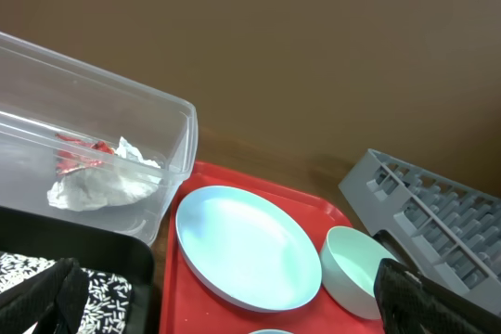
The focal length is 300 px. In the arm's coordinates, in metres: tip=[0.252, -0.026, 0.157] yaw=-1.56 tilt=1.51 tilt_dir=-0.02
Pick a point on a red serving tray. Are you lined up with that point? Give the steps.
Red serving tray: at (197, 312)
Spot straight below the gripper: below the image
Gap right in the image ≈ 0.040 m
Gap up in the image ≈ 0.104 m
Image right, in the arm's axes = (cos(yaw), sin(yaw)) = (cos(-1.56), sin(-1.56)) = (0.011, -1.000)
Image up, in the arm's axes = (-sin(yaw), cos(yaw)) = (1.000, 0.011)
Move = gap right × image right + gap up × image up = 0.040 × (0.011, -1.000) + 0.104 × (1.000, 0.011) = (0.104, -0.039) m
Target = tip + move = (0.252, -0.026) + (0.104, -0.039) = (0.356, -0.065) m
Distance to move = √(0.104² + (-0.039)²) = 0.111 m
Lined up (within 0.02 m)? 0.111 ≥ 0.02, so no
